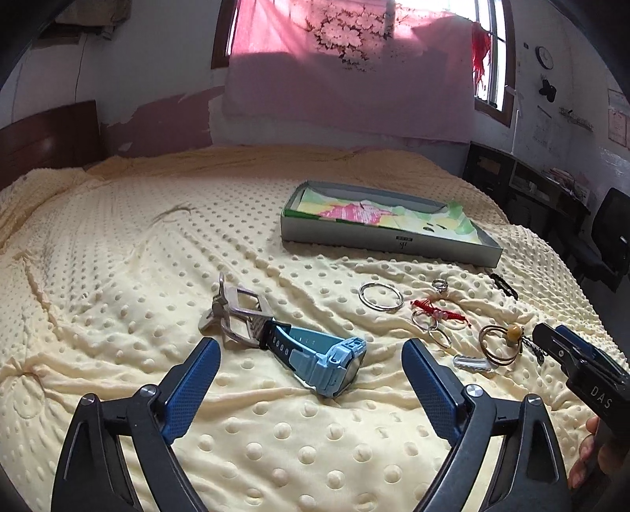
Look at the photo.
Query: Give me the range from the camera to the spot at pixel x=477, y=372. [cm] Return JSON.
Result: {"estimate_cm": 16.6}
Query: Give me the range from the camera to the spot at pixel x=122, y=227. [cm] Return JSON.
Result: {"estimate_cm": 33.3}
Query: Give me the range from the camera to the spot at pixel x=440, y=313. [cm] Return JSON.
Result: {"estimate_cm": 21.2}
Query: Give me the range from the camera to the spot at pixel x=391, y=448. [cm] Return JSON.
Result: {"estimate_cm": 10.4}
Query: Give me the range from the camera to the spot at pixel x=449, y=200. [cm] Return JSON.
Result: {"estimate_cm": 61.3}
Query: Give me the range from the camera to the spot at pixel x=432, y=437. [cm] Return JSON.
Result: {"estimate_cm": 11.1}
